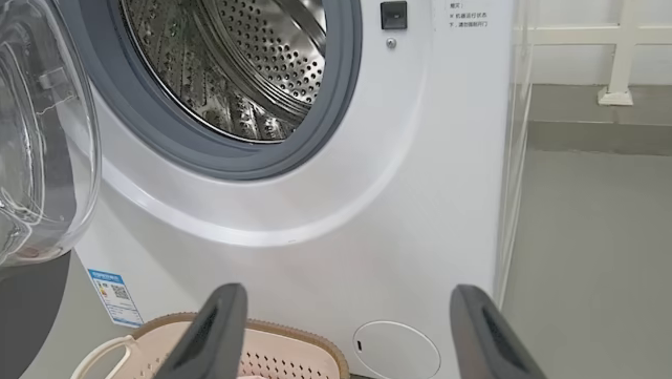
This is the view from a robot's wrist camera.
(1) Can you tell how far the spot at x=564, y=12 is from the camera?
Solution: 125.2 cm
(2) What's the camera's distance to the spot at x=547, y=129?
Solution: 122.1 cm
(3) Could you check which is nearer to the camera, the spot at x=285, y=206 or the spot at x=428, y=46?
Solution: The spot at x=428, y=46
(4) Could you estimate how far the spot at x=386, y=215 is from the camera?
Solution: 53.1 cm
